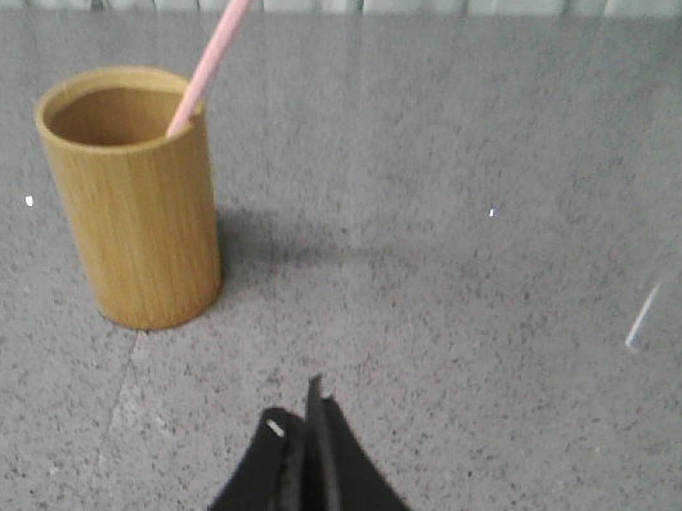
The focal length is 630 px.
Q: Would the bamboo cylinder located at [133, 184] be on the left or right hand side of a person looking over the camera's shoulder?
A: left
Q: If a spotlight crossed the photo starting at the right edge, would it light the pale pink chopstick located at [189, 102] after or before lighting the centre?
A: after
